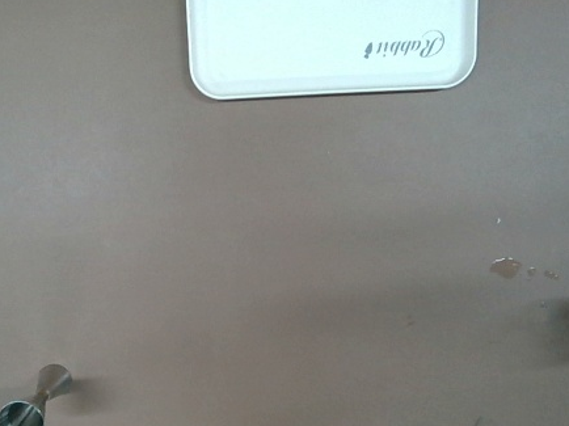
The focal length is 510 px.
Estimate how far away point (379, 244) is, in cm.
58.4
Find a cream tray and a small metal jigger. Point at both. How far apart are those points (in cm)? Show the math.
Cream tray: at (332, 33), depth ~ 54.5 cm
Small metal jigger: at (38, 401), depth ~ 54.1 cm
Difference across the image ~ 50.6 cm
Depth difference = 54.5 - 54.1 = 0.4 cm
Straight-line distance = sqrt(difference across the image**2 + depth difference**2) = sqrt(50.6**2 + 0.4**2) = 50.6 cm
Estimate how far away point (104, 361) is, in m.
0.61
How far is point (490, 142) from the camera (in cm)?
56.5
